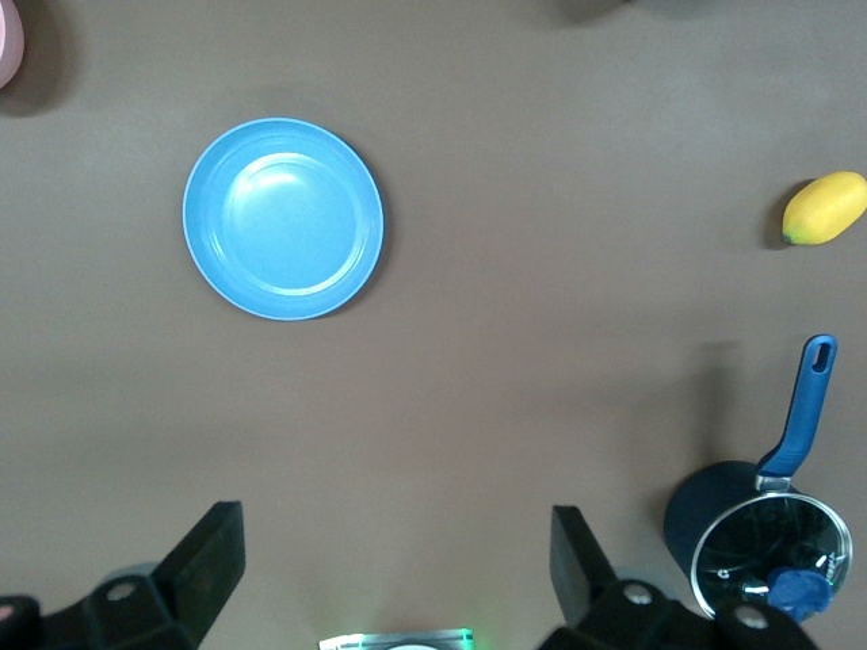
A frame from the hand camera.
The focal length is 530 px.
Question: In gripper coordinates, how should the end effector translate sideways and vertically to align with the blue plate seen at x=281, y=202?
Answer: left by 14.6 cm, up by 14.3 cm

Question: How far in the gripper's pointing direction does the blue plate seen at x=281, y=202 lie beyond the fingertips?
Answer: 39.4 cm

